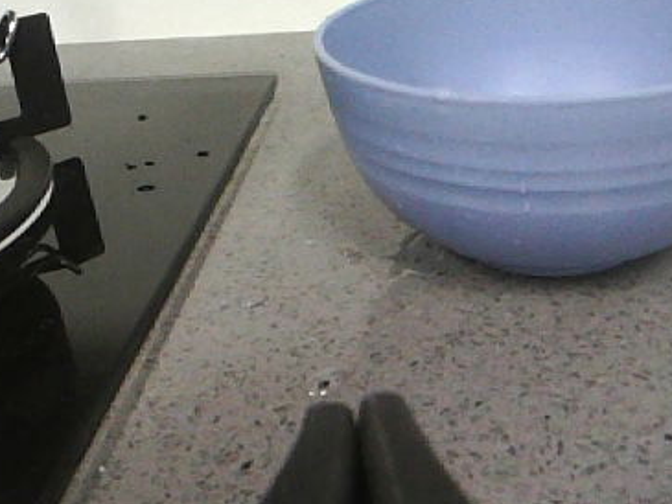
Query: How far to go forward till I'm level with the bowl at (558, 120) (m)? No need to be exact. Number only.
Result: 0.11
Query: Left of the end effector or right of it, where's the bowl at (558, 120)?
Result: right
